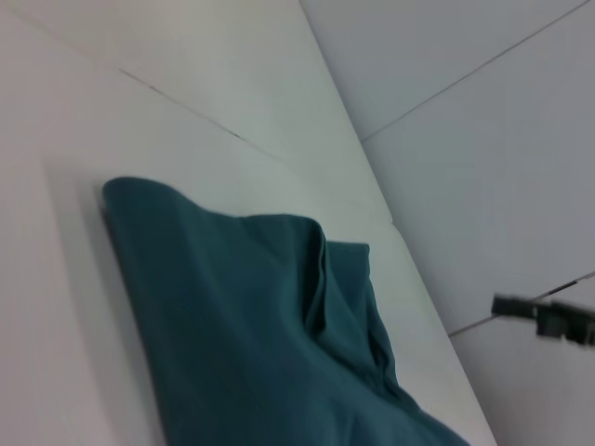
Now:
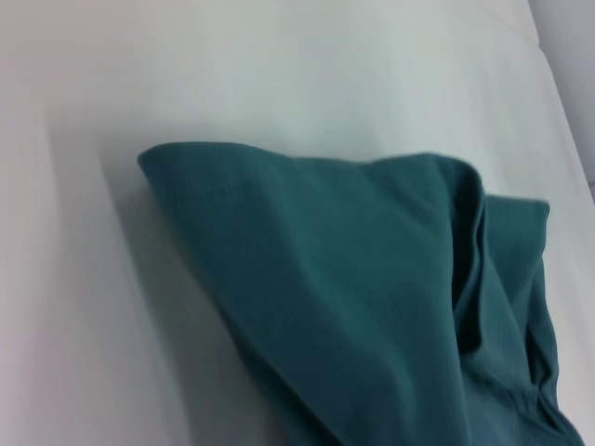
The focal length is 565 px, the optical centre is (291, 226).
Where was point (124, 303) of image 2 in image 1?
[42, 422]
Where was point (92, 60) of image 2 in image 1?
[25, 233]
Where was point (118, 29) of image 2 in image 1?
[46, 210]
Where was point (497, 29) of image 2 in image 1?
[354, 209]
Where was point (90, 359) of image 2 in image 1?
out of view
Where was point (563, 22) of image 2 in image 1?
[409, 203]
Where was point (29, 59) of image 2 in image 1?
out of view
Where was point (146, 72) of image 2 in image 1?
[66, 241]
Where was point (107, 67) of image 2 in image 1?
[36, 238]
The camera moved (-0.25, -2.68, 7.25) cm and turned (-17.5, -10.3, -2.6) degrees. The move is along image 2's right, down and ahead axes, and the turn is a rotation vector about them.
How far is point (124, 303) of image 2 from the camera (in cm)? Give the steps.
Match in image 1: (42, 422)
Lens distortion: small
Without the rotation = (42, 422) rotated by (17.5, 10.3, 2.6) degrees = (161, 228)
Disparity in y = 228 − 303 = -75 px
Pixels from centre = 228 − 226 = 2 px
Depth = (focal length × move down − pixels from centre × move ahead) ÷ disparity = (565 × (-2.68) − 2 × 7.25) ÷ (-75) = (-1514.2 − 14.5) ÷ (-75) = -1528.7 ÷ (-75) = 20.4 cm
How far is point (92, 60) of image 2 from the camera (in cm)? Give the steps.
Match in image 1: (25, 233)
Lens distortion: small
Without the rotation = (25, 233) rotated by (17.5, 10.3, 2.6) degrees = (136, 51)
Disparity in x = 136 − 92 = 44 px
Pixels from centre = 136 − 291 = -155 px
Depth = (focal length × move right − pixels from centre × move ahead) ÷ disparity = (565 × (-0.25) − (-155) × 7.25) ÷ 44 = (-141.25 − (-1123.75)) ÷ 44 = 982.5 ÷ 44 = 22.3 cm
